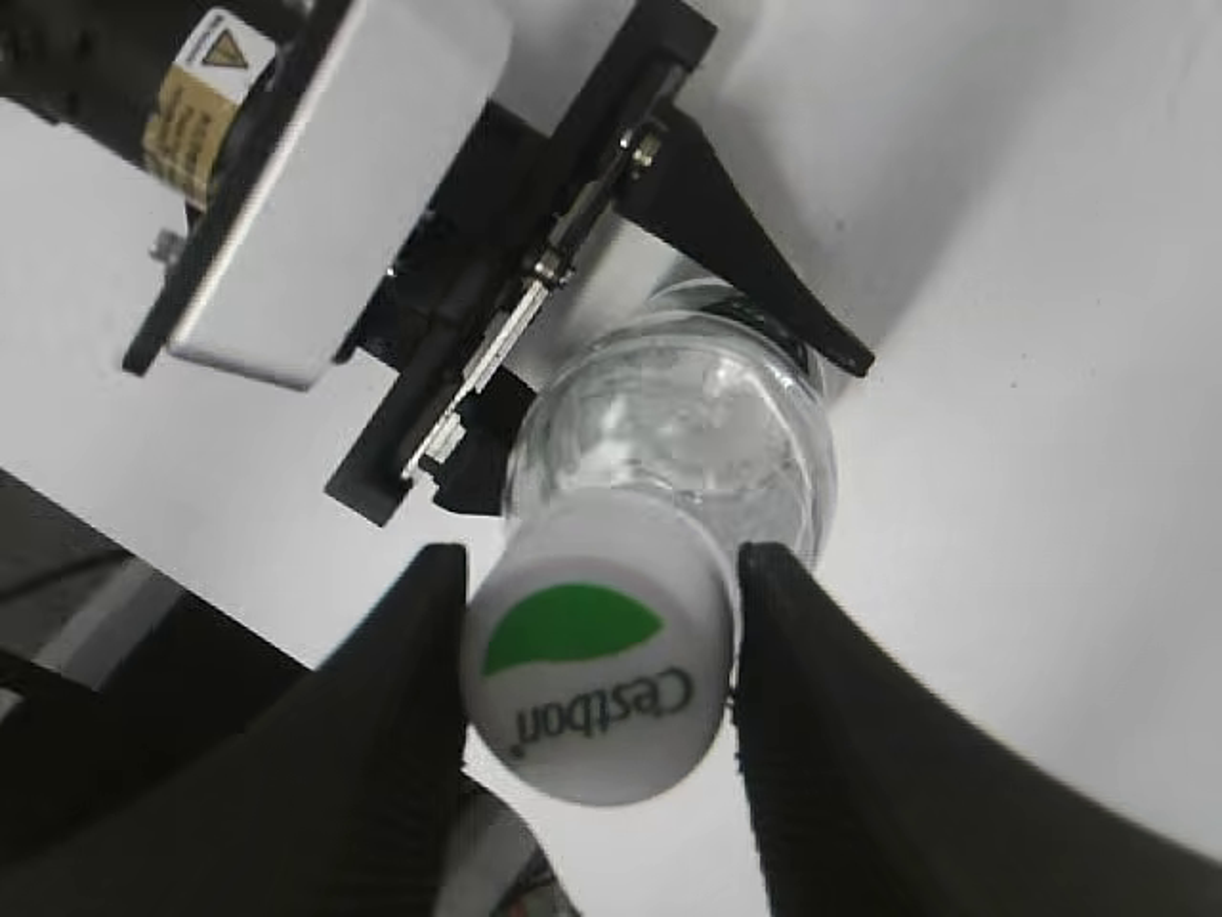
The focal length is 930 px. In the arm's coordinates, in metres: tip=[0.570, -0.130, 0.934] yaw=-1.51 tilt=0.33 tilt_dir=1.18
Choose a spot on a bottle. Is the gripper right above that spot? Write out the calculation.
Bottle: at (676, 447)
Spot straight below the gripper: (606, 620)
Error right in the picture ≈ 0.004 m
Error up in the picture ≈ 0.016 m
Picture right, in the arm's axes = (cos(yaw), sin(yaw)) = (cos(-1.51), sin(-1.51)) = (0.061, -0.998)
Picture up, in the arm's axes = (-sin(yaw), cos(yaw)) = (0.998, 0.061)
Move = error right × picture right + error up × picture up = 0.004 × (0.061, -0.998) + 0.016 × (0.998, 0.061) = (0.016, -0.003) m
New position = tip + move = (0.570, -0.130) + (0.016, -0.003) = (0.586, -0.133) m
Length of the move = √(0.016² + (-0.003)²) = 0.016 m
Lined up (within 0.02 m)? 0.016 < 0.02, so yes
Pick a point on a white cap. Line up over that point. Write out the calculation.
White cap: at (600, 625)
Spot straight below the gripper: (606, 620)
Error right in the picture ≈ 0.006 m
Error up in the picture ≈ 0.012 m
Picture right, in the arm's axes = (cos(yaw), sin(yaw)) = (cos(-1.51), sin(-1.51)) = (0.061, -0.998)
Picture up, in the arm's axes = (-sin(yaw), cos(yaw)) = (0.998, 0.061)
Move = error right × picture right + error up × picture up = 0.006 × (0.061, -0.998) + 0.012 × (0.998, 0.061) = (0.012, -0.005) m
New position = tip + move = (0.570, -0.130) + (0.012, -0.005) = (0.582, -0.135) m
Length of the move = √(0.012² + (-0.005)²) = 0.013 m
Lined up already (within 0.02 m)? 0.013 < 0.02, so yes
